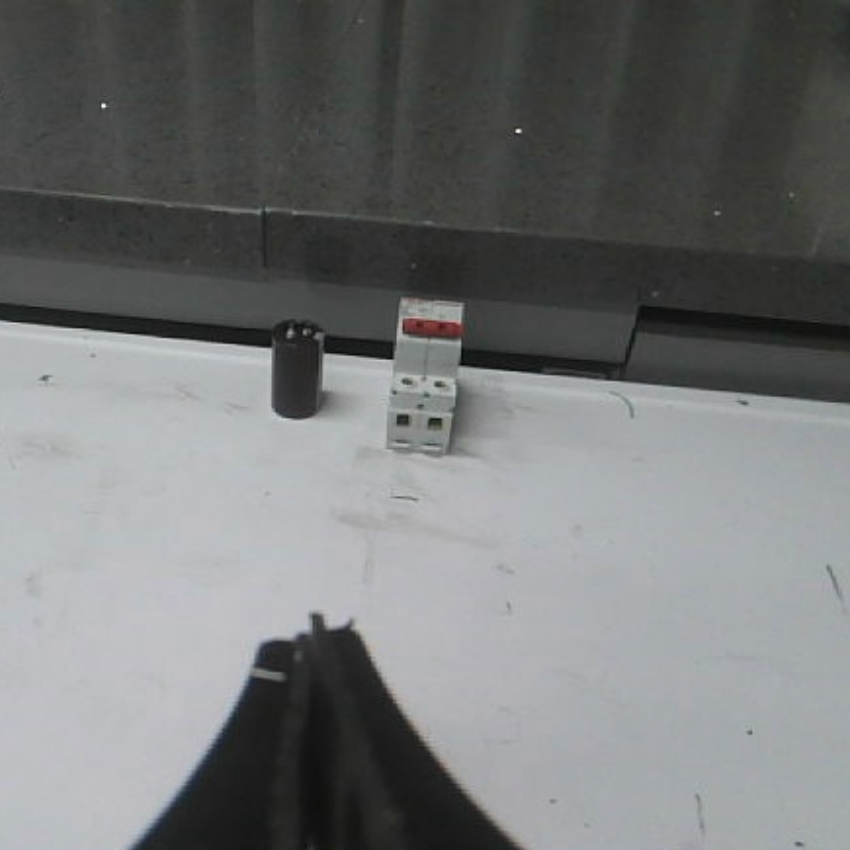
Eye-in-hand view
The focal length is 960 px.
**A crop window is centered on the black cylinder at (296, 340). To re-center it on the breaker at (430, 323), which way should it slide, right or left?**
Right.

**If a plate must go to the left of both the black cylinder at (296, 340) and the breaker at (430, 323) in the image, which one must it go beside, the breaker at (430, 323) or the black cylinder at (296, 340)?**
The black cylinder.

